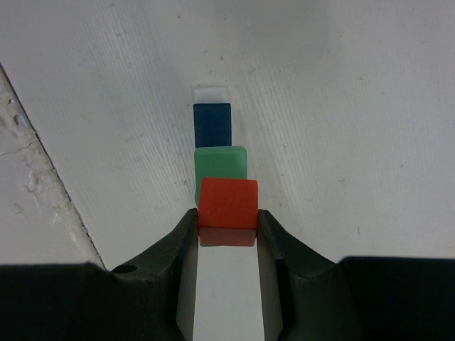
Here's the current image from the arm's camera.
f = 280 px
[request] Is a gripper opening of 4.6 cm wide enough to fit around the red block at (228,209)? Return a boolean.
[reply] true
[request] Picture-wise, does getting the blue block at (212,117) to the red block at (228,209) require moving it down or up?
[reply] down
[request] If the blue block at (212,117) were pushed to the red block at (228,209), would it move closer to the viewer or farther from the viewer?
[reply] closer
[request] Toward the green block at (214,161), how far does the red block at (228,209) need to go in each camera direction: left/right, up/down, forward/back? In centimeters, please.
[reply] left by 0.8 cm, up by 2.5 cm, forward by 1.2 cm
